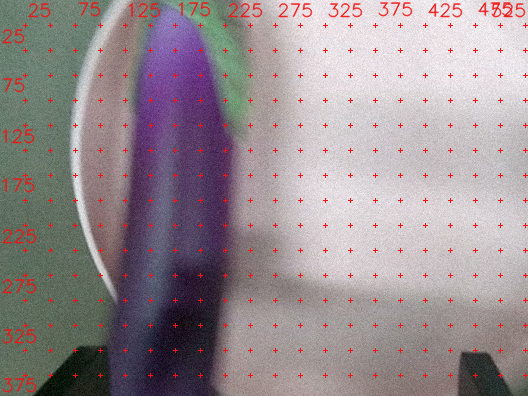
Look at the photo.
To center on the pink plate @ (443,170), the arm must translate right.
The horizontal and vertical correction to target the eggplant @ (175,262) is 4 centimetres to the left and 3 centimetres up.
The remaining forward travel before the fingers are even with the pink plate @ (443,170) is 7 centimetres.
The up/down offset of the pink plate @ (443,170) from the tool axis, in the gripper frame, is 5 centimetres up.
